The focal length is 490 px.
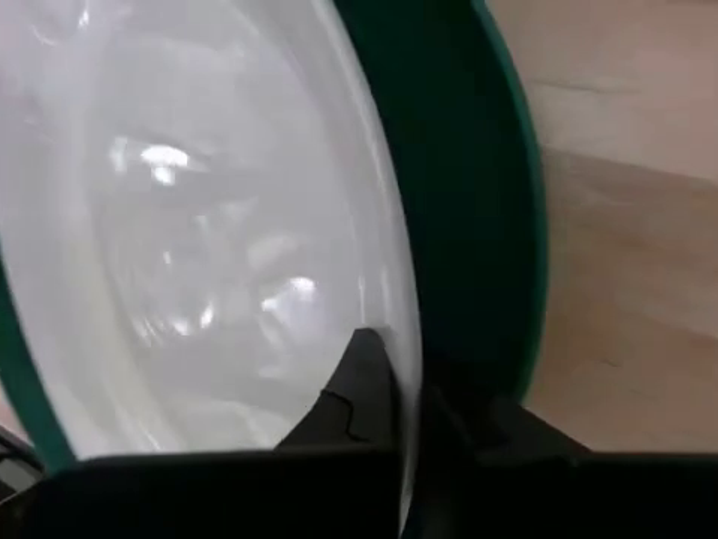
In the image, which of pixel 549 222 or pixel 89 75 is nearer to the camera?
pixel 549 222

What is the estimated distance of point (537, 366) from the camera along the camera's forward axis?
16.2 cm

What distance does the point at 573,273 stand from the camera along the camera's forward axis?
155mm

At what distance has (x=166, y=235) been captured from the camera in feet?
0.634

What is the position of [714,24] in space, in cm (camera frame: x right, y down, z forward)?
(9.9, -6.8, 13.4)

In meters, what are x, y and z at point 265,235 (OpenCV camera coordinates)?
(-0.032, -0.011, 0.165)

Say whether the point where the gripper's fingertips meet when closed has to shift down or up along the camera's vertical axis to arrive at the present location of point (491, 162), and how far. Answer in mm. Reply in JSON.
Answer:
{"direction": "up", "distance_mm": 53}

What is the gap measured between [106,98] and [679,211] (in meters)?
0.205

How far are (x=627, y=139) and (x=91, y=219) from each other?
21.1 centimetres

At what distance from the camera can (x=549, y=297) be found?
0.520 feet

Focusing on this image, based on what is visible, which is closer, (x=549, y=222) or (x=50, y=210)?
(x=549, y=222)

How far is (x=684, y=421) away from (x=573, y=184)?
0.080 meters

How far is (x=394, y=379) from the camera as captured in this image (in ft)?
0.269

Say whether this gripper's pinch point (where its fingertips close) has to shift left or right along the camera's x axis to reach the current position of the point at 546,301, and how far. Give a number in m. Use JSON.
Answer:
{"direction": "right", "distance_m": 0.051}

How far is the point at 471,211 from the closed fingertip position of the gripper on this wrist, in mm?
63

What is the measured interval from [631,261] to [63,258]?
0.226 metres

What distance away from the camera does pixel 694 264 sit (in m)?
0.141

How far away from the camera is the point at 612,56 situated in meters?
0.145

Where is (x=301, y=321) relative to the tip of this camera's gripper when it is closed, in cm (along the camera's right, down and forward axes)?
(-3.0, -0.2, 5.0)

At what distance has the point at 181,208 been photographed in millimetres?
186

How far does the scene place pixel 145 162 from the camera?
190mm

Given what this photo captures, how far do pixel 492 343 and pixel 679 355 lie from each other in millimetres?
55

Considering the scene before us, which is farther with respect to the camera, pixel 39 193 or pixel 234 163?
pixel 39 193

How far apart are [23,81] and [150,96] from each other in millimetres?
65

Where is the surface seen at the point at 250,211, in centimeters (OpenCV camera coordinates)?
(-3.7, -2.0, 16.7)
